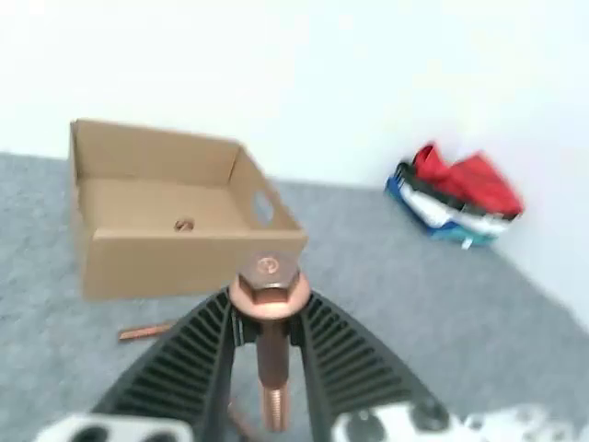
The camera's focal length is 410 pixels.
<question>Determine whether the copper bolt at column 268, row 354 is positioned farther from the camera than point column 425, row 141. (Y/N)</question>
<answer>N</answer>
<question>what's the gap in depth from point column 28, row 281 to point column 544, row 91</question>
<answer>33.8 cm</answer>
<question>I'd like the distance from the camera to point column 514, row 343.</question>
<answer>51.4 cm</answer>
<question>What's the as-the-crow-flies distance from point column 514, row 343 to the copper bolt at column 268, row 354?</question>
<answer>49.4 cm</answer>
